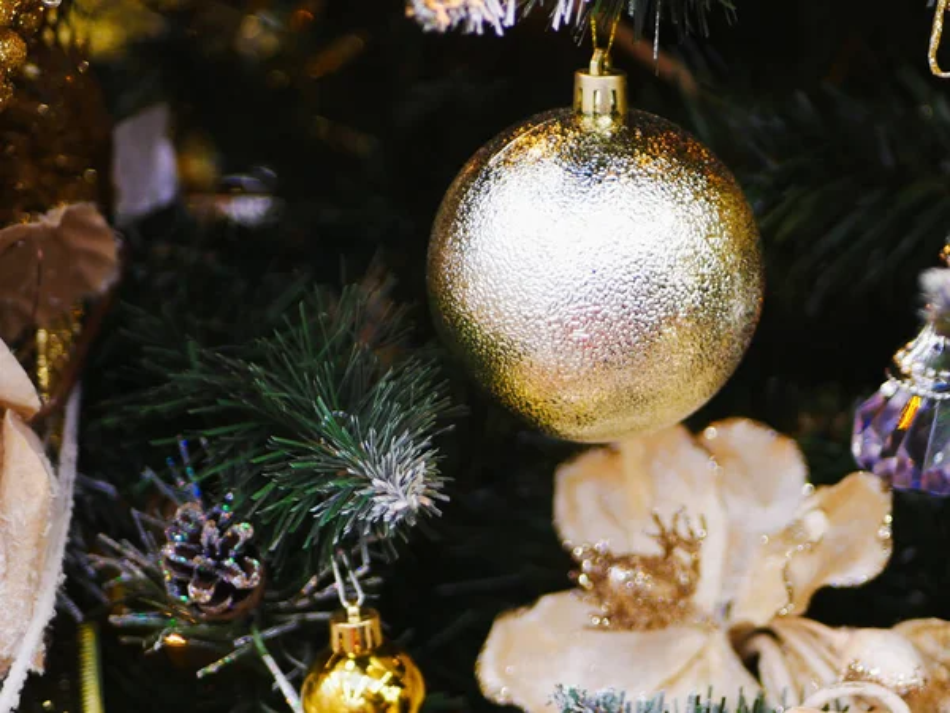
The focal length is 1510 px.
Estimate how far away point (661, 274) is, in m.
0.269
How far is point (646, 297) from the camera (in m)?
0.269
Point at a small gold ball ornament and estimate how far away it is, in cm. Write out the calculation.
Position in the image: (596, 266)
Endpoints: (577, 73), (634, 431)
Size in pixels = √((634 − 577)² + (431 − 73)²) = 363 px
Real size ≈ 6.6 cm
Distance from the camera = focal length × real size / size in pixels = 1510 × 6.6 / 363 = 27.5 cm
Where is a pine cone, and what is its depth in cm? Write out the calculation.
Position in the image: (211, 561)
Endpoints: (184, 504), (238, 615)
Size in pixels = √((238 − 184)² + (615 − 504)²) = 123 px
Real size ≈ 2.3 cm
Distance from the camera = focal length × real size / size in pixels = 1510 × 2.3 / 123 = 28.2 cm
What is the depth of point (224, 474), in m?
0.290
